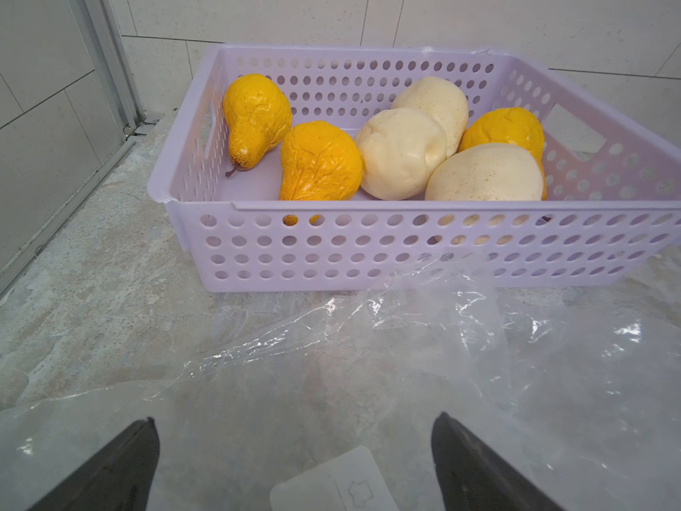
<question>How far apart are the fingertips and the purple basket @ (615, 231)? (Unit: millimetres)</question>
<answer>It measures 224 millimeters.</answer>
